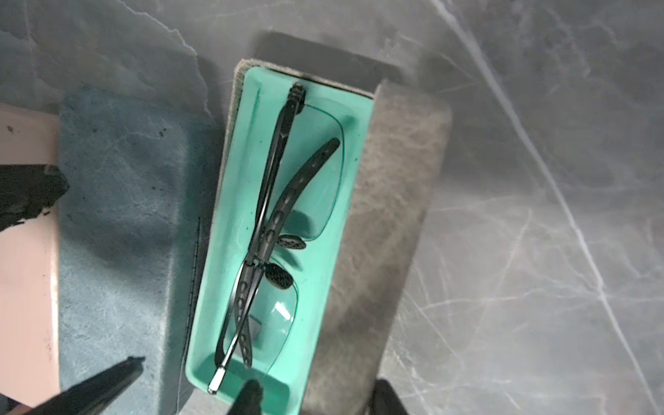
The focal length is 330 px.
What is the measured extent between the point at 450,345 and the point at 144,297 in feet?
0.492

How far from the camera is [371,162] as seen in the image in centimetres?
7.0

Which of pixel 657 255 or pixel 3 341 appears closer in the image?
pixel 657 255

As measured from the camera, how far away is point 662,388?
0.528 ft

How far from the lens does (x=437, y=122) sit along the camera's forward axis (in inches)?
2.62

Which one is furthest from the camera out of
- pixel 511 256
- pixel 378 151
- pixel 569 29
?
pixel 511 256

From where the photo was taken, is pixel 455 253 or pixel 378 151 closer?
pixel 378 151

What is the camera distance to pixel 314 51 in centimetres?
15.0

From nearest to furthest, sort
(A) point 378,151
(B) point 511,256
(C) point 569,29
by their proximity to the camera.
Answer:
1. (A) point 378,151
2. (C) point 569,29
3. (B) point 511,256

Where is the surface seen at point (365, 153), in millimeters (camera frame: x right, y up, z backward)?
(7, 10, -69)

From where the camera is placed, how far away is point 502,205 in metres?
0.154

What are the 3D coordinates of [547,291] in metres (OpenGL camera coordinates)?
(0.095, -0.035, -0.159)

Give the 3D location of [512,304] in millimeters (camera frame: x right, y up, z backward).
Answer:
(82, -42, -162)

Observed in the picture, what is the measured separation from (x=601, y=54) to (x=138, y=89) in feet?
0.671

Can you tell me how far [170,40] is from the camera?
0.517 ft

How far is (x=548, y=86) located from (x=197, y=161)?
5.77 inches

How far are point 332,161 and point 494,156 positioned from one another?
6.8 cm

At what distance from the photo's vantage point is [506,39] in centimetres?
14.0

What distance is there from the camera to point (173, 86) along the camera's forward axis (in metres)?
0.162

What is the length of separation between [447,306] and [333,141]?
9.2cm

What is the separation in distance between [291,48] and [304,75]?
1.3cm

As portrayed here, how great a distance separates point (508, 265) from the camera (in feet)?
0.520
